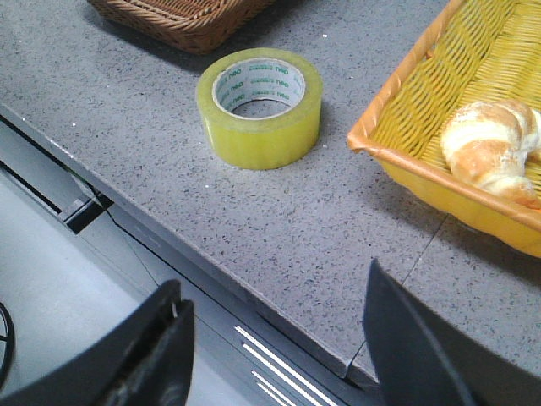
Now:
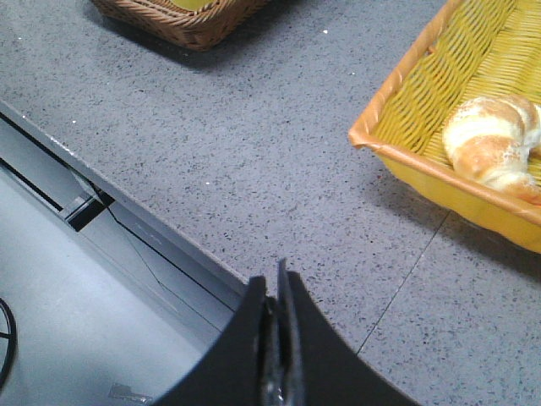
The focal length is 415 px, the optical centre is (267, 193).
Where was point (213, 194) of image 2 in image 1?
[212, 197]
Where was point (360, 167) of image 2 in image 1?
[358, 170]
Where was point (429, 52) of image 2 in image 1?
[428, 56]
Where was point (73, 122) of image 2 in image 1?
[73, 124]
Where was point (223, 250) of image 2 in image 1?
[222, 253]
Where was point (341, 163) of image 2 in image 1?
[340, 167]
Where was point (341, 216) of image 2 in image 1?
[339, 220]
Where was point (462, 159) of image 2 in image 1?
[460, 163]
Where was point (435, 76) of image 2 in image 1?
[434, 81]
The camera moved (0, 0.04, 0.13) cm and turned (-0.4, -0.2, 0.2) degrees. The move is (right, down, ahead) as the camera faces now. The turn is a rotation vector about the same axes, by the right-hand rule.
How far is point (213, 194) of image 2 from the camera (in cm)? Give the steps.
Match in image 1: (212, 197)
Lens distortion: small
Without the rotation = (212, 197) rotated by (0.4, 0.2, -0.2) degrees = (213, 194)
Parallax in x = 213 − 213 = 0 px, too small to triangulate
Depth ≈ 35.4 cm
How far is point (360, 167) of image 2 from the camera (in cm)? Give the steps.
Match in image 1: (358, 170)
Lens distortion: small
Without the rotation = (358, 170) rotated by (0.4, 0.2, -0.2) degrees = (359, 167)
Parallax in x = 359 − 360 = -1 px, too small to triangulate
Depth ≈ 36.2 cm
